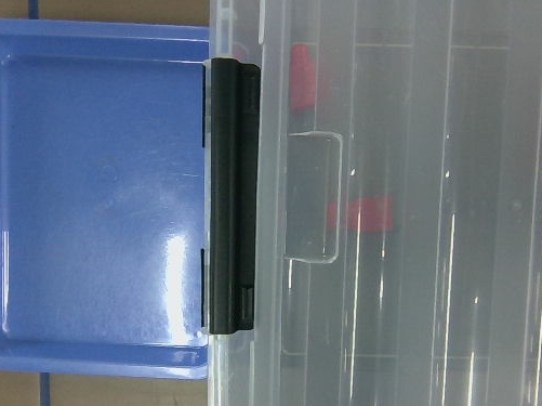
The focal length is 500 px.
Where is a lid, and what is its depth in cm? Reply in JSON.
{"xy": [83, 157], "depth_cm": 49.5}
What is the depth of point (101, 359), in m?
0.49
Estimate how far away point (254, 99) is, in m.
0.33
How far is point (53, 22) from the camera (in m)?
0.46
